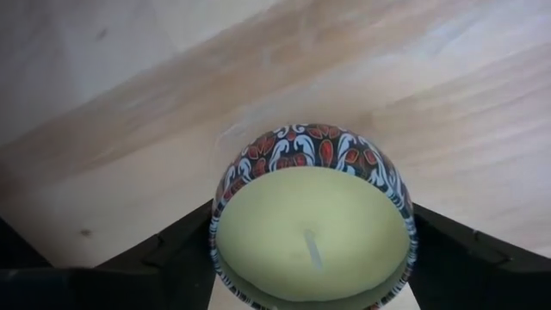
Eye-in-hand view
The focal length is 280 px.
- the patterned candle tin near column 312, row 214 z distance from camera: 8 cm.
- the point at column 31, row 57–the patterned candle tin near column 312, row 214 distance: 12 cm.
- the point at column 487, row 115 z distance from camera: 10 cm.
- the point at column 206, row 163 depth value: 12 cm.
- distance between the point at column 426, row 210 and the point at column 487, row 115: 5 cm.
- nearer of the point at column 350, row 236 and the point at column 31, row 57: The point at column 350, row 236.
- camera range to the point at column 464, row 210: 12 cm.
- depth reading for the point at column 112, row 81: 11 cm.
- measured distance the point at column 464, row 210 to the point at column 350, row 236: 7 cm.
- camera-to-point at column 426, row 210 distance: 9 cm.
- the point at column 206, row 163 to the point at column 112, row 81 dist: 5 cm.
